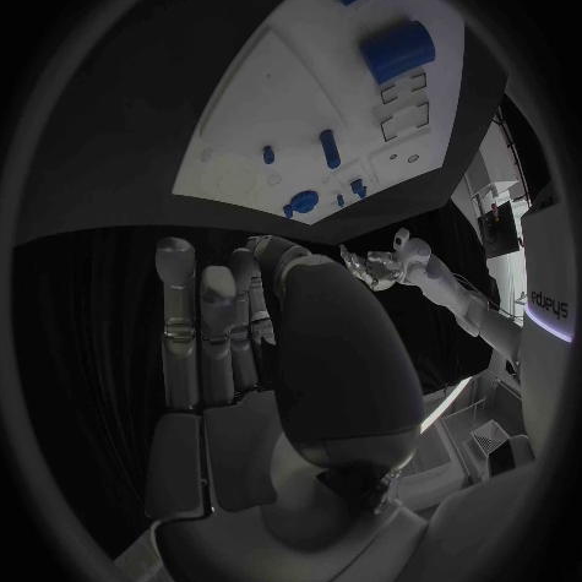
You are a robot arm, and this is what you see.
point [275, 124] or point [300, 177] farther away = point [300, 177]
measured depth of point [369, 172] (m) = 0.26
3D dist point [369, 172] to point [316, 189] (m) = 0.11
